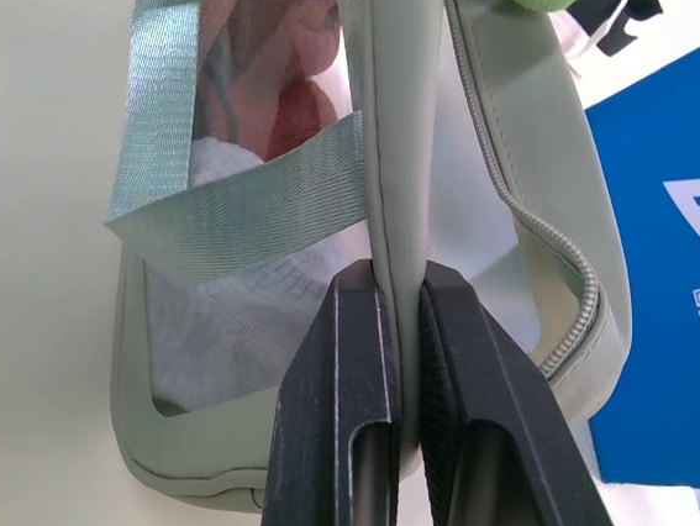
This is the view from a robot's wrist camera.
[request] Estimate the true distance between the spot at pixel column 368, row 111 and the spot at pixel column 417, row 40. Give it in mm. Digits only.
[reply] 15
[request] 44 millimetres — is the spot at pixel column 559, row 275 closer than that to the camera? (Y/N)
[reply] N.
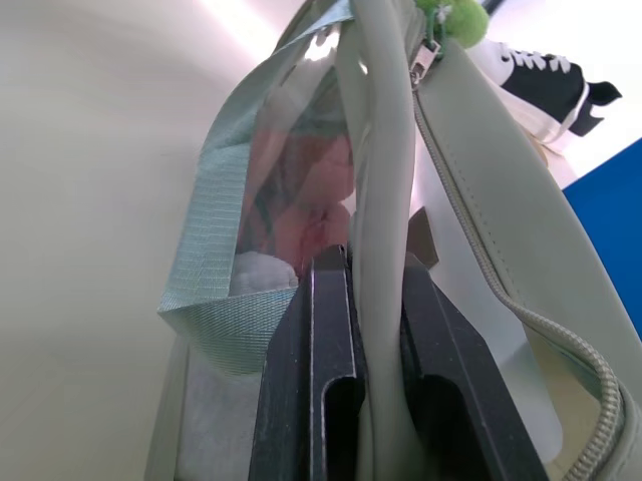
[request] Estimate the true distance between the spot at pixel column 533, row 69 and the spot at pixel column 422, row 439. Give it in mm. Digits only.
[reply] 684
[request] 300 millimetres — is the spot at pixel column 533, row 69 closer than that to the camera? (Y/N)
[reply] N.
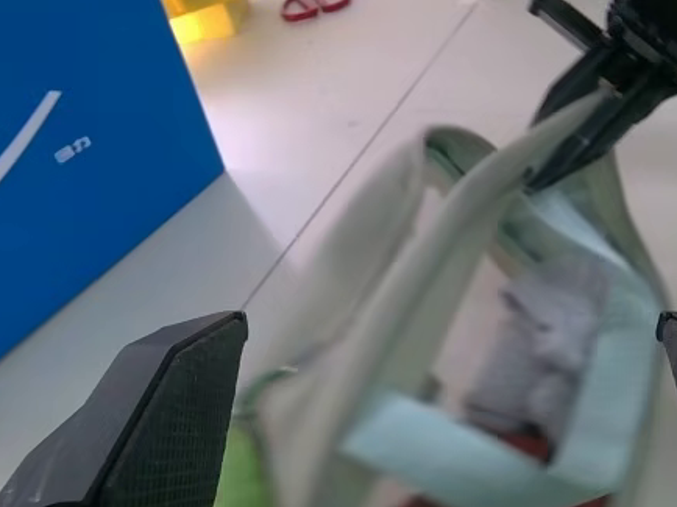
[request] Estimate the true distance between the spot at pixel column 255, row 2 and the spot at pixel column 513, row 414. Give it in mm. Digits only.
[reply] 716
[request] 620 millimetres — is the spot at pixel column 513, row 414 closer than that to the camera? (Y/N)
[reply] Y.
